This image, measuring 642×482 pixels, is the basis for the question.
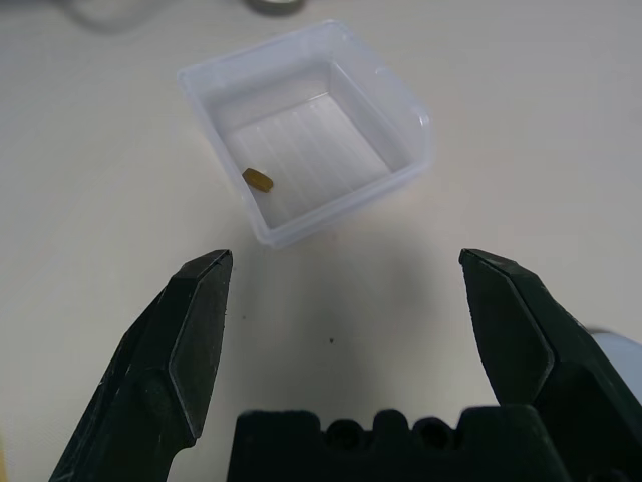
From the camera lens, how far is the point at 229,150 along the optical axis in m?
0.23

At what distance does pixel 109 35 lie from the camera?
0.30 meters

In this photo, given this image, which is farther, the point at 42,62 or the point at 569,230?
the point at 42,62

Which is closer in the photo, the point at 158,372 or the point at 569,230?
the point at 158,372

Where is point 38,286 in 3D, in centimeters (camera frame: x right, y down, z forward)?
(-13.1, 2.2, 18.5)

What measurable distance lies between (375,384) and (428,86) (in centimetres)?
19.4

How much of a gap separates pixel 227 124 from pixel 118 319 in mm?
129

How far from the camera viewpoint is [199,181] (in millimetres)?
220

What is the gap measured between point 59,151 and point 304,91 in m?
0.15

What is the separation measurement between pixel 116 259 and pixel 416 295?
0.15 meters

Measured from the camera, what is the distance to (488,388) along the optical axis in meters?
0.16

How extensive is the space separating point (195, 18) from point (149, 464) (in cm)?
32.9

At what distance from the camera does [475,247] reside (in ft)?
0.64

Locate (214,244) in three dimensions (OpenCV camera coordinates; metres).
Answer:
(-0.051, 0.002, 0.198)

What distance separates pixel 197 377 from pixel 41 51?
31.3 centimetres

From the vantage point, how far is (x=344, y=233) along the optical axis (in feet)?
0.66

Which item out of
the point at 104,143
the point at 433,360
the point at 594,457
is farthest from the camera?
the point at 104,143

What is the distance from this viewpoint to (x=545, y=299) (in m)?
0.09

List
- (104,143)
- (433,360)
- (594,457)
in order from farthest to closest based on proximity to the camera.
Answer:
1. (104,143)
2. (433,360)
3. (594,457)

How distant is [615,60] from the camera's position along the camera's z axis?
274 mm

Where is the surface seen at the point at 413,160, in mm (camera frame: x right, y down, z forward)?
(54, -44, 215)

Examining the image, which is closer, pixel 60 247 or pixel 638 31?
pixel 60 247

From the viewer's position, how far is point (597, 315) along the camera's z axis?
176mm
